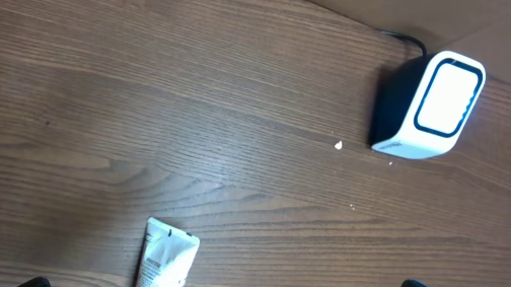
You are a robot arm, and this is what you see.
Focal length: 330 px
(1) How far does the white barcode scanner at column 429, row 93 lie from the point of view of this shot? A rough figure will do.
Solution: 38 centimeters from the camera.
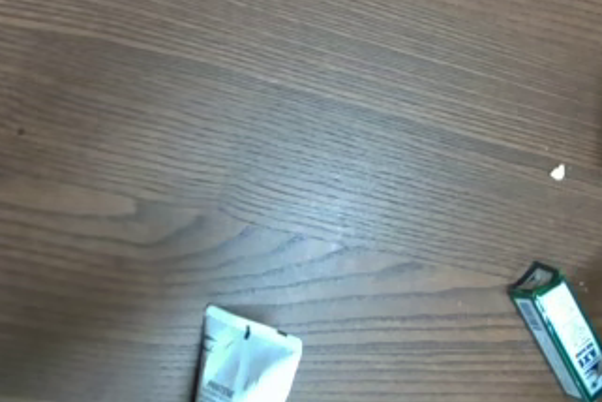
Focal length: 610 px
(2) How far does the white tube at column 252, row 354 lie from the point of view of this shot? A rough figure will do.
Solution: 34 centimeters from the camera.
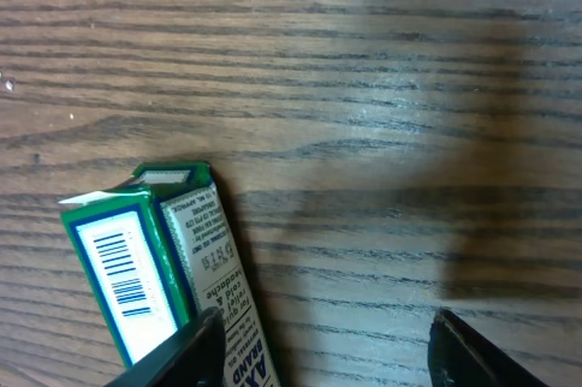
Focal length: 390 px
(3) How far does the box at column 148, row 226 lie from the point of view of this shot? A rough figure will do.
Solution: 9 centimeters from the camera.
